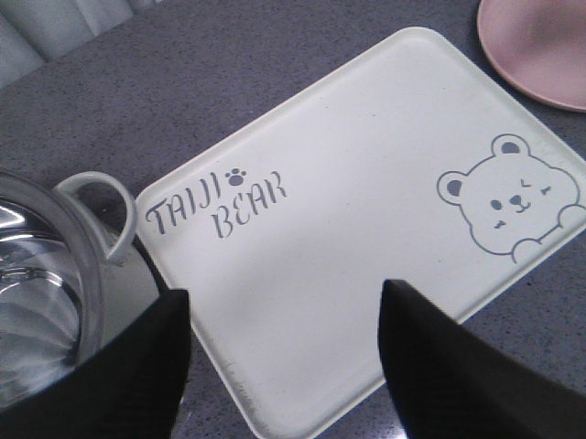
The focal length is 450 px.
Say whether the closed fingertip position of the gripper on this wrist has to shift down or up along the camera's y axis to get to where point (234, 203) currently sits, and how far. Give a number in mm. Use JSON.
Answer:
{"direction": "up", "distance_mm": 26}

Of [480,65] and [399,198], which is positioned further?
[480,65]

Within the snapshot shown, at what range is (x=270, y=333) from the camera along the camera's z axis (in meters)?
0.389

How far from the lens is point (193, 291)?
0.409 metres

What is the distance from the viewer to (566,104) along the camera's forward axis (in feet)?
1.409

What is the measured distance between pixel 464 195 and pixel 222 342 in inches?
10.13

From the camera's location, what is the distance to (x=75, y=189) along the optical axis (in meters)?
0.336

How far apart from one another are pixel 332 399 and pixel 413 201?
0.189 m

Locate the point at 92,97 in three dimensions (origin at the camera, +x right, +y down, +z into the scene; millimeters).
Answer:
(-215, -116, 518)

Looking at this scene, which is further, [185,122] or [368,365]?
[185,122]

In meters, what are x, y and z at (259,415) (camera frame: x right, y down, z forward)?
(-0.018, 0.171, 0.361)

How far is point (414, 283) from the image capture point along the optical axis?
1.302 feet

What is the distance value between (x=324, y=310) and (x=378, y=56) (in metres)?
0.278

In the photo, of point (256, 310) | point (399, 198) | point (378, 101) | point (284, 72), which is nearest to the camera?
point (256, 310)

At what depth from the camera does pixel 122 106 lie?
20.05 inches

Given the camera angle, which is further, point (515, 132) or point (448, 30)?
point (448, 30)

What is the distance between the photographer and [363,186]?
1.437 ft

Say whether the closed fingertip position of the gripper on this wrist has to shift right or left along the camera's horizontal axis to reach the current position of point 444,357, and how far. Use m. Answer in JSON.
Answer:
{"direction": "right", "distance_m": 0.029}

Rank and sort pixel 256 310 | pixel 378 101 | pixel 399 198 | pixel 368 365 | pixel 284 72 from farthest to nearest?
1. pixel 284 72
2. pixel 378 101
3. pixel 399 198
4. pixel 256 310
5. pixel 368 365

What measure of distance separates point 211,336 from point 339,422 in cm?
12.5

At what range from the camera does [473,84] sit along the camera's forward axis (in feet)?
1.526

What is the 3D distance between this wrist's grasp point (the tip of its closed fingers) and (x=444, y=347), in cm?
4.7

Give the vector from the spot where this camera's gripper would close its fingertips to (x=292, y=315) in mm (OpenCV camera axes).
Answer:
(9, 71, 274)

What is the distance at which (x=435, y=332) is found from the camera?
0.090m

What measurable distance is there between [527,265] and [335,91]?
0.248 meters

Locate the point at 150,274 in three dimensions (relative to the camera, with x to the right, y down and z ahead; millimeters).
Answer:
(-113, 64, 389)

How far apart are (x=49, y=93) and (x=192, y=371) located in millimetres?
357
